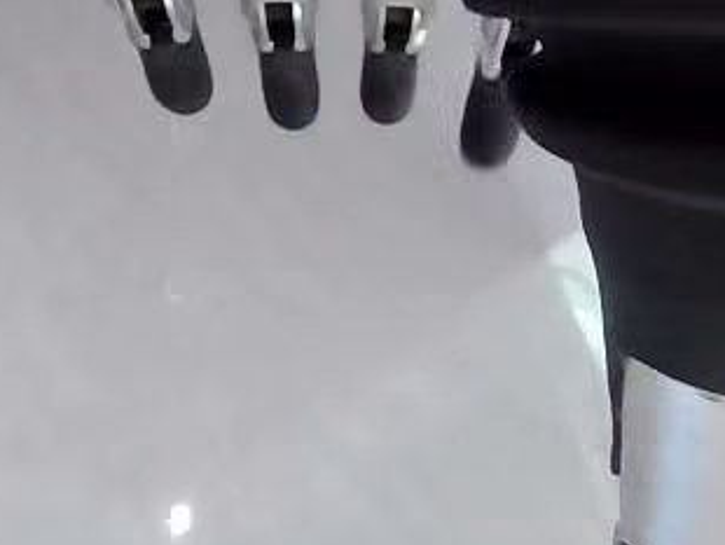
Operator: What's the distance between the point at (667, 522) and the point at (702, 256) (centimetres)? Answer in a sentence.
Robot: It's about 6.9 centimeters.
Operator: What's the distance between the point at (216, 347) and the point at (206, 468) (centimetres)? Answer in a sentence.
Robot: It's about 15.3 centimeters.
Operator: What's the distance between the point at (677, 497) and the point at (277, 92) (centimetres)? Answer in a sentence.
Robot: It's about 14.2 centimeters.
Operator: Is the point at (677, 497) more in the foreground than the point at (702, 256)? Write 1 for yes and 0 for no.
Robot: 0
